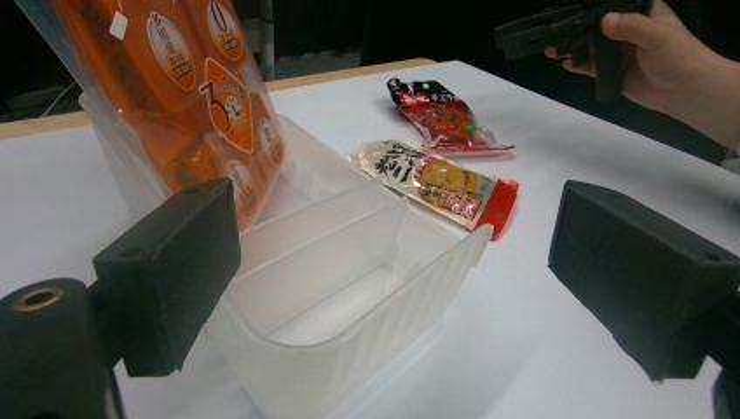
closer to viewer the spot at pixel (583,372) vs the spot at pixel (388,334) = spot at pixel (388,334)
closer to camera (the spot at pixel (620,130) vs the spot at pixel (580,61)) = spot at pixel (580,61)
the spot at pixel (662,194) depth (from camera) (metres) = 0.42
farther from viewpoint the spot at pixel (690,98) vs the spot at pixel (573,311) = spot at pixel (690,98)
